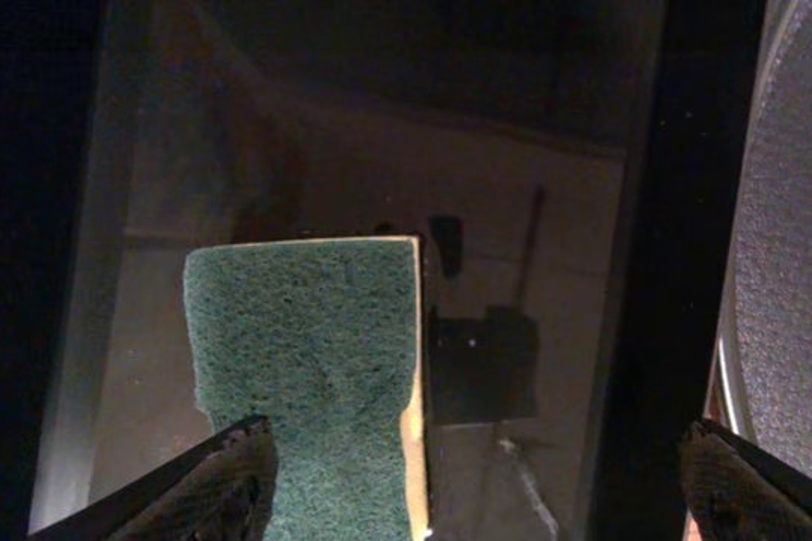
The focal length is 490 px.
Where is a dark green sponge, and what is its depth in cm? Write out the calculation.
Location: (300, 306)
Edges: (196, 394), (410, 389)
Apparent span = √((410 − 196)² + (394 − 389)²) = 214 px
Physical span ≈ 4.9 cm
Depth = focal length × physical span / apparent span = 490 × 4.9 / 214 = 11.2 cm
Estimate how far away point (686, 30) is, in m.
0.157
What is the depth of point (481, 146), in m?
0.157
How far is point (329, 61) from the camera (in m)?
0.150
